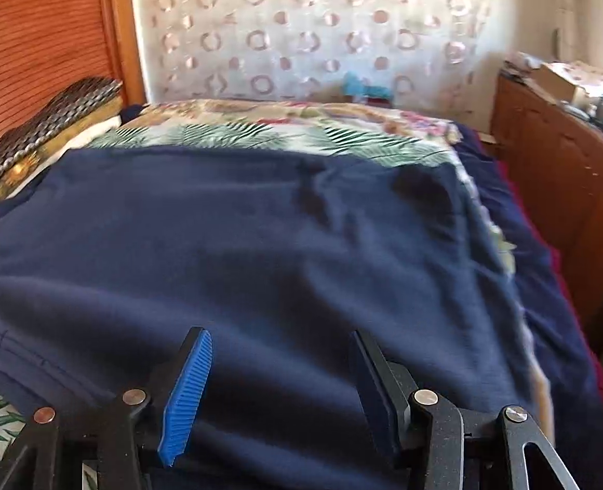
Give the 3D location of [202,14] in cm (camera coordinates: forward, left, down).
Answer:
(168.0, 59.6, -148.8)

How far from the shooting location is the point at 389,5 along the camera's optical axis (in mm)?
1520

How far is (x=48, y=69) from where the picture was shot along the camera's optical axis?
2.386 ft

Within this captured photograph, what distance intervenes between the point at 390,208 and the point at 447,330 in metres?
0.130

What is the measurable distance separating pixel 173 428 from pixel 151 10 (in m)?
2.469

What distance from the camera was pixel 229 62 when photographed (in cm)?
188.3

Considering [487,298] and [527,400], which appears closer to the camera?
[527,400]

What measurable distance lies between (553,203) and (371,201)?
1430 mm

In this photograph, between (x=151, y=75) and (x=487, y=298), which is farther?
(x=151, y=75)

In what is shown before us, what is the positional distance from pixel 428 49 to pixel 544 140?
864mm

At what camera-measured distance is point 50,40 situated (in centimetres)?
69.2

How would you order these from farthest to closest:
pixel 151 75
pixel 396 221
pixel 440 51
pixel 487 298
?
pixel 151 75 → pixel 440 51 → pixel 396 221 → pixel 487 298

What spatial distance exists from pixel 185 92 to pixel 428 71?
1607 millimetres

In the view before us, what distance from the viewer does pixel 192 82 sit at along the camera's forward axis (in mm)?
1995

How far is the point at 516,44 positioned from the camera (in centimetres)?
145.7

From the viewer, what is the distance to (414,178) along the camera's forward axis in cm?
31.6

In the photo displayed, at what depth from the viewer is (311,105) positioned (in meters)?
1.351

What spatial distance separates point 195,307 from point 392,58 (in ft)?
6.595

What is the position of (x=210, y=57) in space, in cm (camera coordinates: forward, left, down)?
(187.6, 57.4, -123.7)

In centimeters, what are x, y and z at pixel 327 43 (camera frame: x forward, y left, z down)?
(173.8, -17.9, -121.6)

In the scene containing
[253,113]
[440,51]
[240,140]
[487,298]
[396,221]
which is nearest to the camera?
[487,298]

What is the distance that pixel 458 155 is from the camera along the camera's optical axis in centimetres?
104.6

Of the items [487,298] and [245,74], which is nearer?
[487,298]
